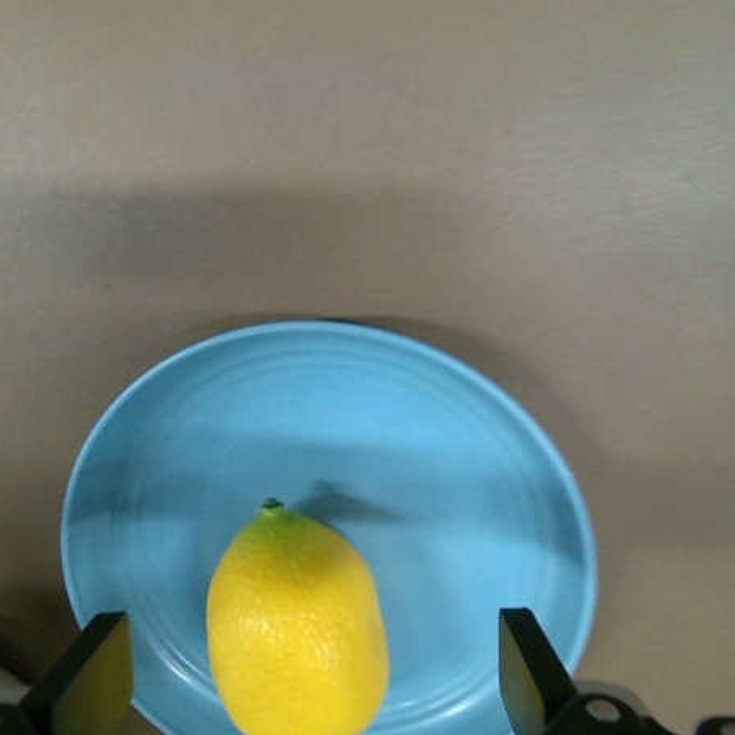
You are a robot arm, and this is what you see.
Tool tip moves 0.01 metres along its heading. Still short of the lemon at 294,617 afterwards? Yep
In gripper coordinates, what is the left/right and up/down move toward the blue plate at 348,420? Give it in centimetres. Right: 0.8 centimetres, then up: 4.1 centimetres
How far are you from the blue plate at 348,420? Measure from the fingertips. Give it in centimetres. Roughly 8.2 centimetres
